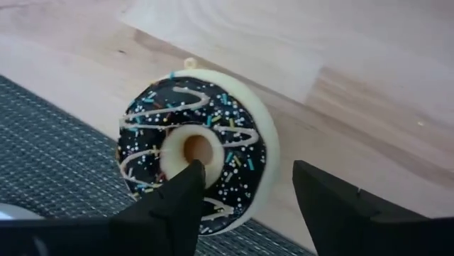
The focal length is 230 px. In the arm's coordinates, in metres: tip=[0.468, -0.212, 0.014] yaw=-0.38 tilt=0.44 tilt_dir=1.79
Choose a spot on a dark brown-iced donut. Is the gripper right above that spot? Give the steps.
Dark brown-iced donut: pixel (237, 153)
Spot straight below the gripper: (251, 168)
Gap right in the image ≈ -0.004 m
Gap up in the image ≈ 0.008 m
Image right, in the arm's axes = (cos(yaw), sin(yaw)) = (cos(-0.38), sin(-0.38)) = (0.929, -0.371)
Image up, in the arm's axes = (-sin(yaw), cos(yaw)) = (0.371, 0.929)
Move = gap right · image right + gap up · image up = -0.004 · (0.929, -0.371) + 0.008 · (0.371, 0.929) = (-0.001, 0.009) m
New position = tip + move = (0.468, -0.212) + (-0.001, 0.009) = (0.467, -0.203) m
Distance to move = √((-0.001)² + 0.009²) = 0.009 m
Lined up (within 0.02 m)? 0.009 < 0.02, so yes
